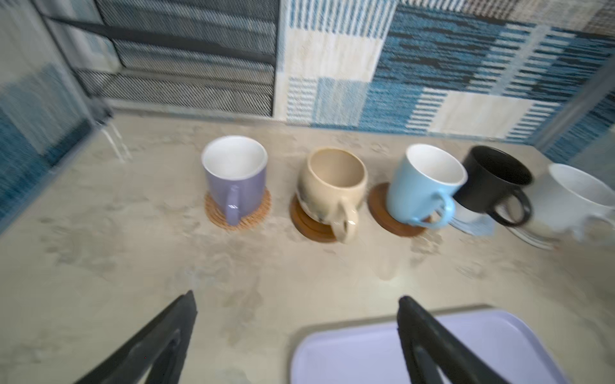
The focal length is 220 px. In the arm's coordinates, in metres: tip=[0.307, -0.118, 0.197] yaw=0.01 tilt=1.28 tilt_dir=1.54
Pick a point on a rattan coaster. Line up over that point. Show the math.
Rattan coaster: pixel (250, 220)
Spot straight below the gripper: (270, 376)
Offset right in the image ≈ -0.043 m
Offset up in the image ≈ 0.177 m
Image right, in the arm's axes = (cos(yaw), sin(yaw)) = (cos(0.01), sin(0.01)) = (1.000, 0.010)
Image up, in the arm's axes = (-sin(yaw), cos(yaw)) = (-0.010, 1.000)
Move = offset right × image right + offset up × image up = -0.043 × (1.000, 0.010) + 0.177 × (-0.010, 1.000) = (-0.045, 0.177) m
Goal = tip + move = (0.307, -0.118) + (-0.045, 0.177) = (0.262, 0.059) m
Length of the move = √((-0.045)² + 0.177²) = 0.183 m
Lined up already (within 0.02 m)? 0.183 ≥ 0.02, so no
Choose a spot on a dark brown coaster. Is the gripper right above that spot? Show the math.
Dark brown coaster: pixel (317, 231)
Spot straight below the gripper: (270, 376)
Offset right in the image ≈ 0.060 m
Offset up in the image ≈ 0.161 m
Image right, in the arm's axes = (cos(yaw), sin(yaw)) = (cos(0.01), sin(0.01)) = (1.000, 0.010)
Image up, in the arm's axes = (-sin(yaw), cos(yaw)) = (-0.010, 1.000)
Move = offset right × image right + offset up × image up = 0.060 × (1.000, 0.010) + 0.161 × (-0.010, 1.000) = (0.058, 0.162) m
Goal = tip + move = (0.307, -0.118) + (0.058, 0.162) = (0.365, 0.044) m
Length of the move = √(0.058² + 0.162²) = 0.172 m
Lined up (within 0.02 m)? 0.172 ≥ 0.02, so no
